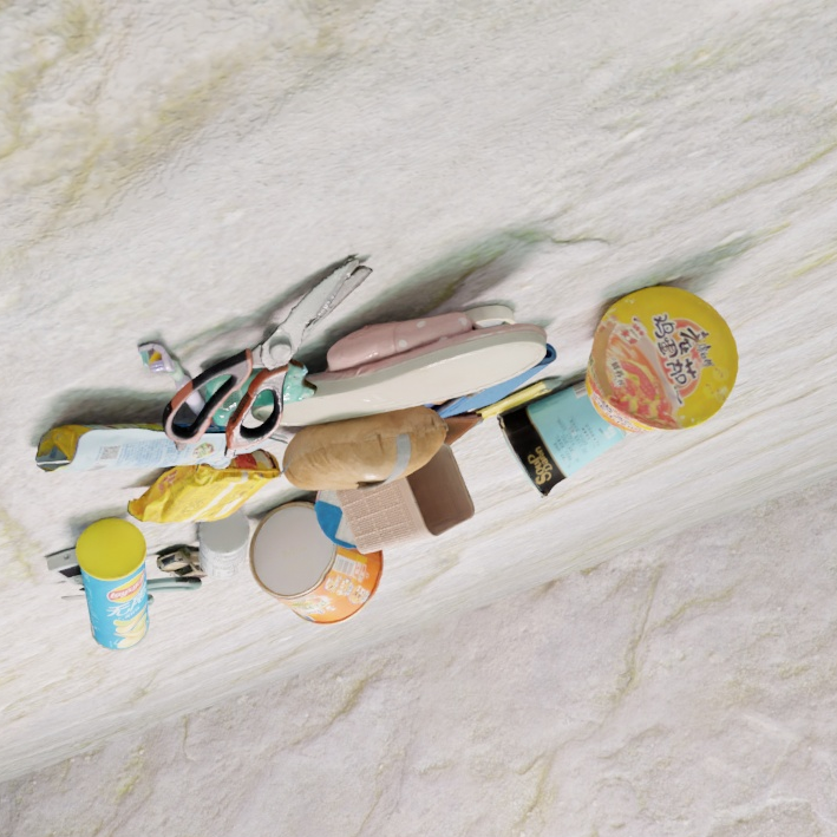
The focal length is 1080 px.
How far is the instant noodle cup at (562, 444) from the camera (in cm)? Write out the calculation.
Endpoints: (540, 494), (625, 432)
Actual span ~ 12.1 cm
Apparent span = sqrt((625 - 540)**2 + (494 - 432)**2) = 105 px
Distance = focal length * actual span / apparent span = 1080 * 12.1 / 105 = 124.5 cm
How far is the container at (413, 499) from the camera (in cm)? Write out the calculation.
Endpoints: (347, 532), (464, 479)
Actual span ~ 13.8 cm
Apparent span = sqrt((464 - 347)**2 + (532 - 479)**2) = 128 px
Distance = focal length * actual span / apparent span = 1080 * 13.8 / 128 = 116.4 cm
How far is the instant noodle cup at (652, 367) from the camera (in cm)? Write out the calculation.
Endpoints: (589, 358), (738, 358)
Actual span ~ 14.5 cm
Apparent span = 738 - 589 = 149 px
Distance = focal length * actual span / apparent span = 1080 * 14.5 / 149 = 105.1 cm
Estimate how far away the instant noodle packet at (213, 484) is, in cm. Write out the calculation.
Endpoints: (128, 504), (279, 474)
Actual span ~ 15.4 cm
Apparent span = sqrt((279 - 128)**2 + (504 - 474)**2) = 154 px
Distance = focal length * actual span / apparent span = 1080 * 15.4 / 154 = 108.0 cm
